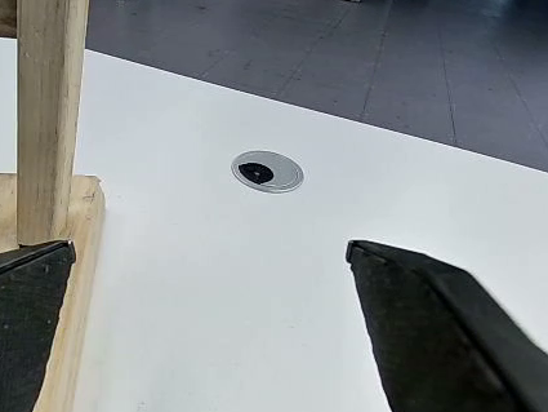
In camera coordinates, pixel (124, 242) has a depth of 23.7 cm.
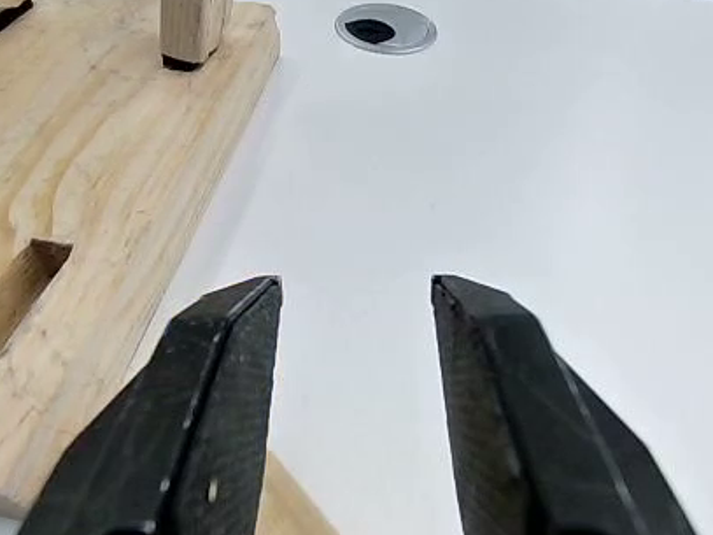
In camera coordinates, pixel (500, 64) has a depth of 28.8 cm.
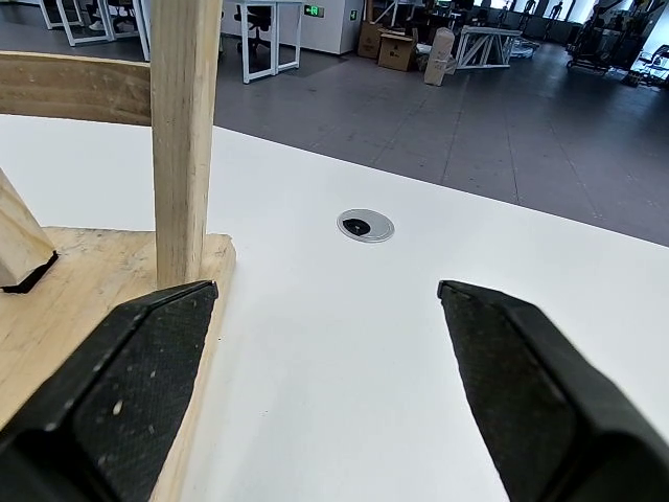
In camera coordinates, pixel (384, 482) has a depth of 16.0 cm.
